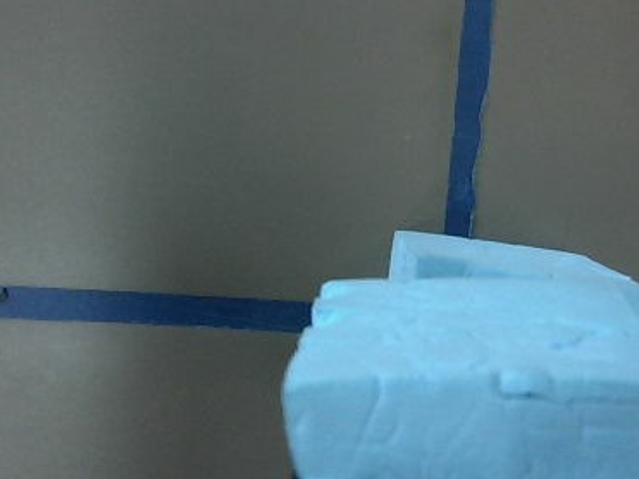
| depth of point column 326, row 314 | 14.4 cm |
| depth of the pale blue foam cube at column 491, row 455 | 12.1 cm |
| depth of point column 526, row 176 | 24.6 cm |
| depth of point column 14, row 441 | 26.5 cm |
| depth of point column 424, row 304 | 14.6 cm |
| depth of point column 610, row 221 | 24.7 cm |
